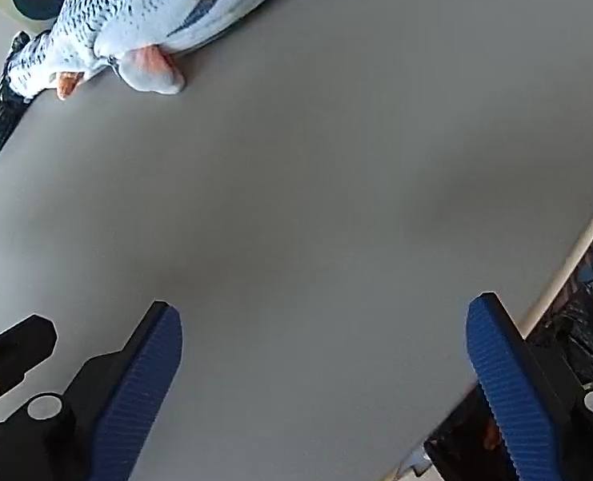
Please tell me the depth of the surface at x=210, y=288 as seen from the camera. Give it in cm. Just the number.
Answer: 20
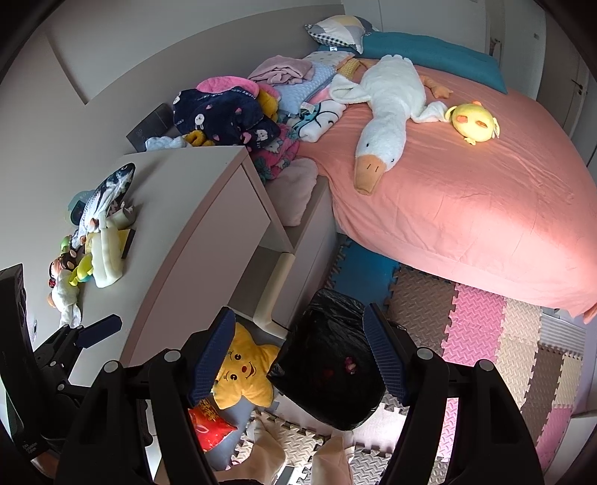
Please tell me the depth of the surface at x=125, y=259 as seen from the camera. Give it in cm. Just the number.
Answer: 26
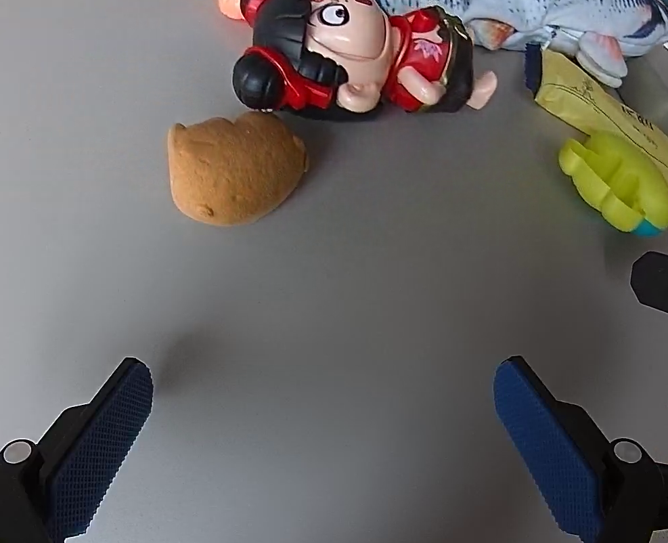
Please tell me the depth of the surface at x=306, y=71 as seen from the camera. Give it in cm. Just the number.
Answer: 12
